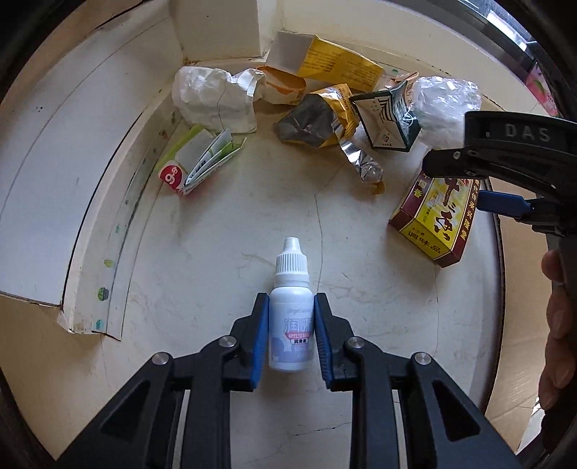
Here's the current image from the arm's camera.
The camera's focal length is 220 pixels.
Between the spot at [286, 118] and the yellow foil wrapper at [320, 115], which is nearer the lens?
the yellow foil wrapper at [320, 115]
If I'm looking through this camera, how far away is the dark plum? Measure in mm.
I can't answer that: there isn't a dark plum in the photo.
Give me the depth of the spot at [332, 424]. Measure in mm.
108 mm
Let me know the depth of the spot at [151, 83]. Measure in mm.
135 mm
